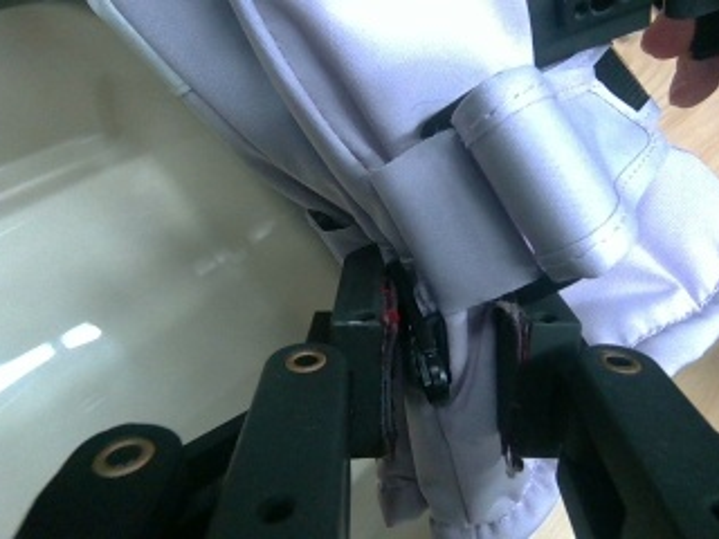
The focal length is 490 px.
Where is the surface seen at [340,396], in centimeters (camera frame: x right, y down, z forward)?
(-0.2, 1.7, 6.6)

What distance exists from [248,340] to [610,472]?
20.3cm

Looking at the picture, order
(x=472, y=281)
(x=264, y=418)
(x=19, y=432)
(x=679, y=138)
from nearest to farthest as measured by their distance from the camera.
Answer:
(x=264, y=418) < (x=472, y=281) < (x=19, y=432) < (x=679, y=138)

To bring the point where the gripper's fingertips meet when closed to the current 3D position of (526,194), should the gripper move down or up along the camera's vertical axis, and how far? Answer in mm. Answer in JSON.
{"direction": "up", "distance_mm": 19}

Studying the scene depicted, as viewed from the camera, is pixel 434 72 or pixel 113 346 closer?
pixel 434 72

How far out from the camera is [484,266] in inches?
3.19

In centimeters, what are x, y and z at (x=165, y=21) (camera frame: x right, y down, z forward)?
(-3.3, -4.2, 8.4)

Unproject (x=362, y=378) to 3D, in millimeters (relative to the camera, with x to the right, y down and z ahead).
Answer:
(1, 18, 79)

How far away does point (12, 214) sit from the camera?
0.238m

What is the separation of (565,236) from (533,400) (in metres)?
0.028

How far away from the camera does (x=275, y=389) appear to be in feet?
0.220

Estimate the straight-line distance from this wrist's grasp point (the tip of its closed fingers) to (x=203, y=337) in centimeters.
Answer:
15.7

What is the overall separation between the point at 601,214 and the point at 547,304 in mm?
18

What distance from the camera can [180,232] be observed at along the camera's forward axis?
25.7 cm

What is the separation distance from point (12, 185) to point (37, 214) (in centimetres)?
1.9

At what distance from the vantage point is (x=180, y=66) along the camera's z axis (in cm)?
8.5

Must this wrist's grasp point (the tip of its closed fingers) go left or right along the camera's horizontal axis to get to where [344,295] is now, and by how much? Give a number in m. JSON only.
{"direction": "left", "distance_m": 0.019}

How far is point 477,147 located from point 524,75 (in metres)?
0.013

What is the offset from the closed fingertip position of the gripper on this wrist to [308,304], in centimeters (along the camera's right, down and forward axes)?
(-4.3, 1.1, 14.7)

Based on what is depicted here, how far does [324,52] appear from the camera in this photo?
3.07 inches

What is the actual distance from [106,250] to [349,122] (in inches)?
7.94

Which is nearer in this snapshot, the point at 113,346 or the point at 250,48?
the point at 250,48

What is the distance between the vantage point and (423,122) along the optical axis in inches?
3.22

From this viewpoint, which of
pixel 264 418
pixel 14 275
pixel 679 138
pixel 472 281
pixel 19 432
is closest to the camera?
pixel 264 418

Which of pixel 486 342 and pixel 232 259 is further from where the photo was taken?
pixel 232 259

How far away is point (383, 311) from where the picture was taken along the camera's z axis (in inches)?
3.20

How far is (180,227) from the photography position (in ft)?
0.847
